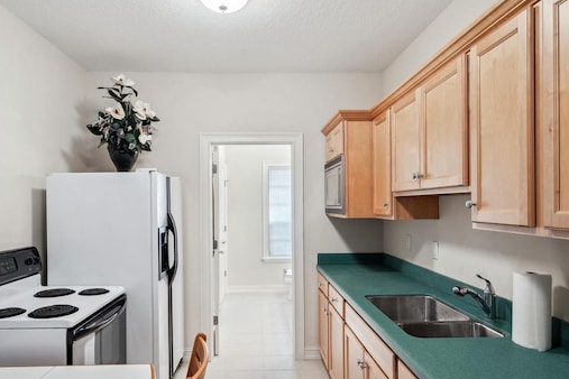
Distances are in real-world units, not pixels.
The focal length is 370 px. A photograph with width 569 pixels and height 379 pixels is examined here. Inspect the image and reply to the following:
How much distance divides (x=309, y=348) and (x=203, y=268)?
3.93 ft

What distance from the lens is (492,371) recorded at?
1.19 meters

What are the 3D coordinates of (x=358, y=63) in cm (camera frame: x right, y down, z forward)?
(62, -106, 319)

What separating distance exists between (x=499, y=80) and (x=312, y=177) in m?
2.13

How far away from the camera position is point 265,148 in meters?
5.67

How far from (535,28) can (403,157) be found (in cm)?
104

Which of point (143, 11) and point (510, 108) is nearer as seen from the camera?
point (510, 108)

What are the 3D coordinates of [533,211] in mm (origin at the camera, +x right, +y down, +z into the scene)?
(742, 67, 1141)

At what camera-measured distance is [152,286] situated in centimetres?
241

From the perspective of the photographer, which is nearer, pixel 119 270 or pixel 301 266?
pixel 119 270

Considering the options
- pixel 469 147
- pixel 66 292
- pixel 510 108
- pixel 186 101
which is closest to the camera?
pixel 510 108

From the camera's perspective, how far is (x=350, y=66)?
3259 millimetres

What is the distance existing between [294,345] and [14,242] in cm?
235

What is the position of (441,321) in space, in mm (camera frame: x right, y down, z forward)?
(832, 703, 1983)

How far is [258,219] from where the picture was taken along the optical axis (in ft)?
18.7

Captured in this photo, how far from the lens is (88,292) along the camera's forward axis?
2.22 meters

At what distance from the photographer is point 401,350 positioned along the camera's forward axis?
1360 mm

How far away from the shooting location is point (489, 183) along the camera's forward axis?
4.45 ft

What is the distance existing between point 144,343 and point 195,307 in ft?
2.77

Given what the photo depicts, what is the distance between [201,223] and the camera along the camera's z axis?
324 centimetres

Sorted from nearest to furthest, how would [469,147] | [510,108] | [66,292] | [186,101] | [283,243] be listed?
[510,108]
[469,147]
[66,292]
[186,101]
[283,243]

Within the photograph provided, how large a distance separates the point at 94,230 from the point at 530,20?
2.50m
